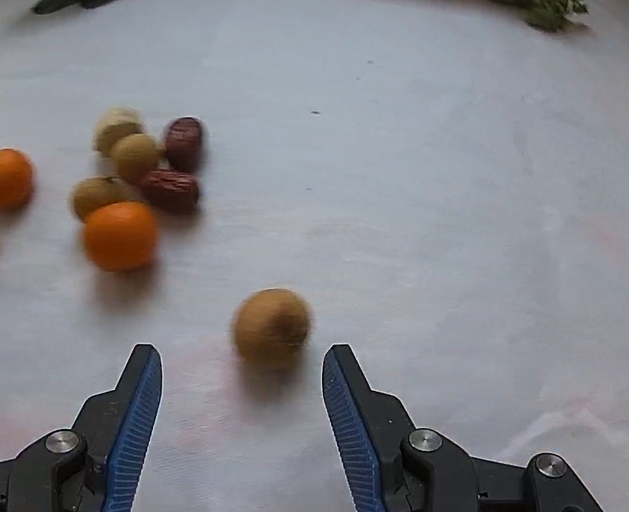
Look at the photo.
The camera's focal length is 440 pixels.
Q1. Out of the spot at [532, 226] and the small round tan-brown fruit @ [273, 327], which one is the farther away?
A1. spot at [532, 226]

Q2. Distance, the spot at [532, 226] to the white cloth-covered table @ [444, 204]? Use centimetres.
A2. 4.4

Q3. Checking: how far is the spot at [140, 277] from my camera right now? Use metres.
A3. 0.172

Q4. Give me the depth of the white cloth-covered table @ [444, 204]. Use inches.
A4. 7.4

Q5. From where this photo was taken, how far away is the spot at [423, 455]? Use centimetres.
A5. 7.5

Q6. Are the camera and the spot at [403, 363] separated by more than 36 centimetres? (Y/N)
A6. N

